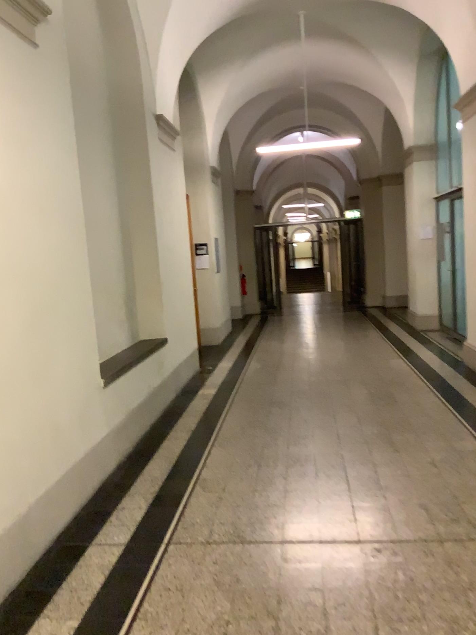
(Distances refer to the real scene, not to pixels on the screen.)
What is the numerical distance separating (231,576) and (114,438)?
1757 mm

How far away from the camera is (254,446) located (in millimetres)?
4271

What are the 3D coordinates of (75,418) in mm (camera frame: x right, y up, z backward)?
(-1025, -636, -3435)

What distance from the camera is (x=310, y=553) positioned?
107 inches

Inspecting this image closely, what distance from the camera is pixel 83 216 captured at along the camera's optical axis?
14.3 ft

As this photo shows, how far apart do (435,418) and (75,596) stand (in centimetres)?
324

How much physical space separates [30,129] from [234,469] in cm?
254

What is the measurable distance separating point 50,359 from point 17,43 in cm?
173

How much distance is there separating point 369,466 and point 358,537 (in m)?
0.94

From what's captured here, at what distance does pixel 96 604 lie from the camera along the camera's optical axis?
2.43 m

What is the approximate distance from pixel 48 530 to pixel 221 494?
1.06 m

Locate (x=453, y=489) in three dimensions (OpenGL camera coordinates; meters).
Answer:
(1.30, -1.04, -3.29)

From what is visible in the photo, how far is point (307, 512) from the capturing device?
3.15 m

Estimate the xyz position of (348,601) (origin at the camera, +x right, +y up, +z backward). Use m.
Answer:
(0.48, -1.22, -2.35)

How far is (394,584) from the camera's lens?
8.00 feet

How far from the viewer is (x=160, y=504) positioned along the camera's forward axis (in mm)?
3404

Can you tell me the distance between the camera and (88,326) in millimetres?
3729

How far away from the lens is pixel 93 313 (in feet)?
14.5
